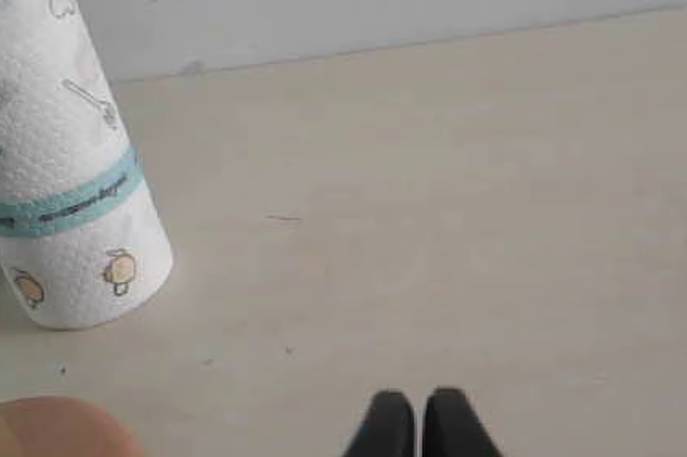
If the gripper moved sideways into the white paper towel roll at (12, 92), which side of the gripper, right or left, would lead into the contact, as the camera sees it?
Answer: Left.
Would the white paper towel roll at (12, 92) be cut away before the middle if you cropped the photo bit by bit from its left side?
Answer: Yes.
